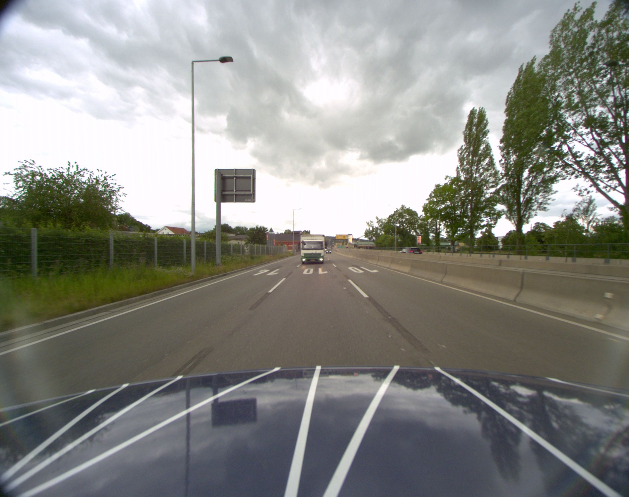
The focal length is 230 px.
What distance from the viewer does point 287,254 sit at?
146 ft

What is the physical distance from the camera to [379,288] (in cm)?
888

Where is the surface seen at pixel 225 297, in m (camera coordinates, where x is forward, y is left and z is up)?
(8.25, 3.14, -1.75)

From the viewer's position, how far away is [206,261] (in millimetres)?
17195

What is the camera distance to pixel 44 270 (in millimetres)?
8376

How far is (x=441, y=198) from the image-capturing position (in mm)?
33327

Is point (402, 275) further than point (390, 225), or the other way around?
point (390, 225)

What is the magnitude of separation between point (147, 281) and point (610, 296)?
12.6 meters

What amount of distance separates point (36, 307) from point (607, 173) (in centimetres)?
3202

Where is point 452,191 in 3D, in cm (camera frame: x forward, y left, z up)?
(3170, -1918, 792)

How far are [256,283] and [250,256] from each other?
54.2 ft

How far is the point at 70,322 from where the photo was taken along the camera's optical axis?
5377 millimetres

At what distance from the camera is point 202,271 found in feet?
45.6

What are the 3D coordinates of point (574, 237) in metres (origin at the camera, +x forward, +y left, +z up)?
(22.86, -26.42, 1.08)

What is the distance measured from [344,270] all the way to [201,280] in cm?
881

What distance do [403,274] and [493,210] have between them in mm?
29222

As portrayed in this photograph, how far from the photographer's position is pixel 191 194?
39.3ft

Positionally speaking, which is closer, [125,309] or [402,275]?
[125,309]

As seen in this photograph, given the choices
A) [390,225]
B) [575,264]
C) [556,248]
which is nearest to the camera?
[575,264]

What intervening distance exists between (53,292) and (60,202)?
28.2 meters

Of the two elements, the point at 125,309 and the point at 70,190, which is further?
the point at 70,190

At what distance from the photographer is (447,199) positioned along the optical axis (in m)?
33.9

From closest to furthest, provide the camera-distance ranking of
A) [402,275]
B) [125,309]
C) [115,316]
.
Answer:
[115,316], [125,309], [402,275]
